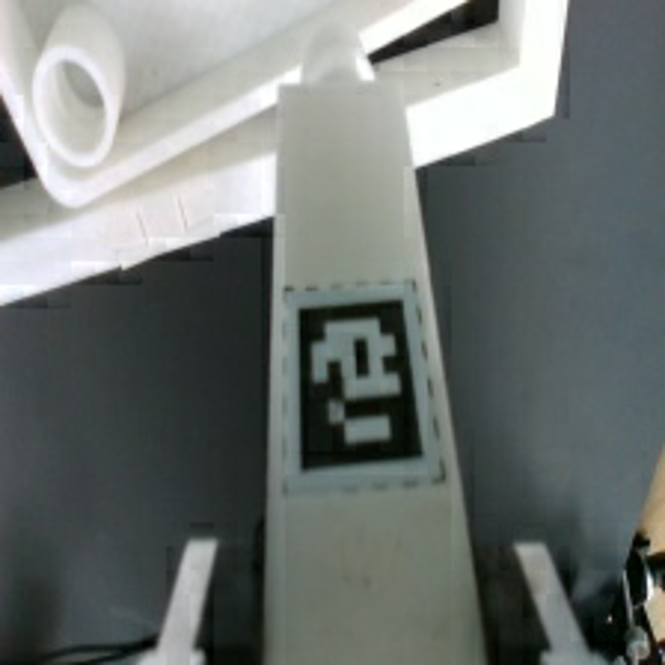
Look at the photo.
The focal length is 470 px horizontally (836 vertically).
What depth would a depth sensor at the camera report for pixel (138, 538) in cm? Roughly is fine. -> 37
What distance is pixel (170, 259) from the camera at in cm? Roughly is fine. -> 28
What's the distance to pixel (46, 556) from the camera position in cm? Roughly is fine. -> 37
Roughly how far is pixel (417, 152) from pixel (440, 105) in the actual scene in cm? Roughly is fine. -> 2
How far is pixel (164, 69) from me, looking through this camera in cm? Roughly is fine. -> 23
